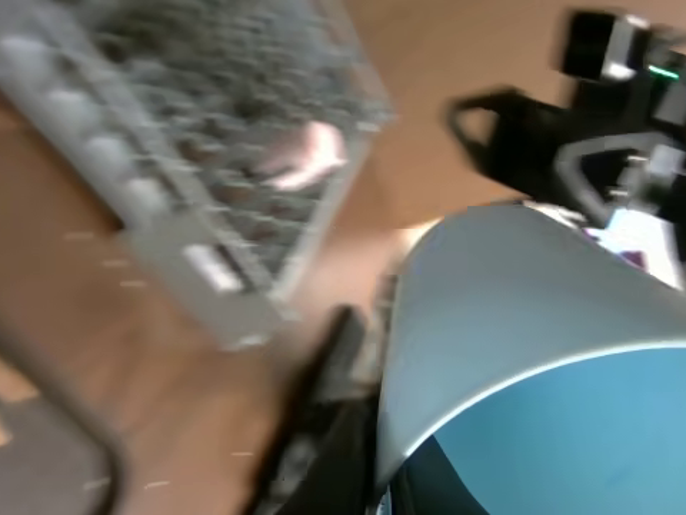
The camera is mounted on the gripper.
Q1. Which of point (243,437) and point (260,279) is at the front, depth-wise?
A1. I'd say point (260,279).

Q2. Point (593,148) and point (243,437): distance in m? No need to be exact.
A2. About 0.42 m apart.

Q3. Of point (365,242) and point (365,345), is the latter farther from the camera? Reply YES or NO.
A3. NO

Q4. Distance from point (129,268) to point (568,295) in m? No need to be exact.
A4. About 0.43 m apart.

